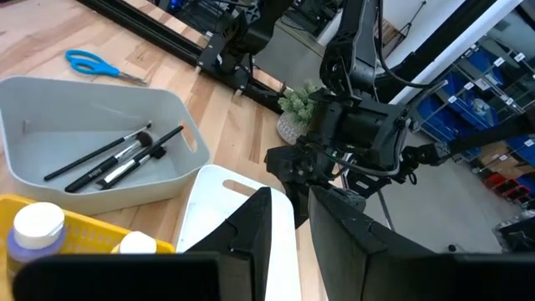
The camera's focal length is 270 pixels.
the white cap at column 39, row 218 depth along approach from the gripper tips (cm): 6
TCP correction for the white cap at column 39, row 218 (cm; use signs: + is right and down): (-17, 5)
